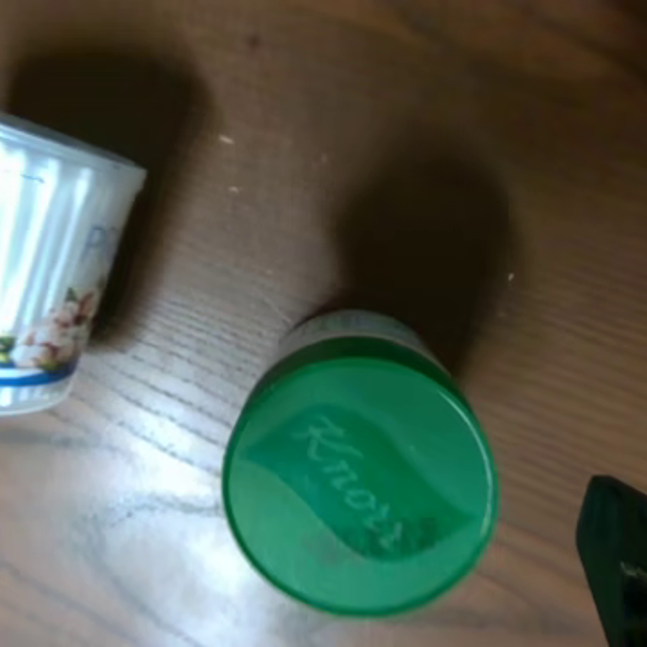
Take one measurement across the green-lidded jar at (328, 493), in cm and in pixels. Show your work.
Actual span ≈ 6.3 cm
Opposite edges: (250, 558), (458, 388)
Span in the image = √((458 - 250)² + (558 - 388)²) = 269 px
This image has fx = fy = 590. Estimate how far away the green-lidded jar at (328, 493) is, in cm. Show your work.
Distance = focal length · actual span / span in the image = 590 · 6.3 / 269 = 13.8 cm
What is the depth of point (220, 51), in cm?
20.8
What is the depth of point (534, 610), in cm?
22.2
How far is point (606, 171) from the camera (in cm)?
19.8
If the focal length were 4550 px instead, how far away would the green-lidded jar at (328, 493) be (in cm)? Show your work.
Distance = focal length · actual span / span in the image = 4550 · 6.3 / 269 = 106.6 cm
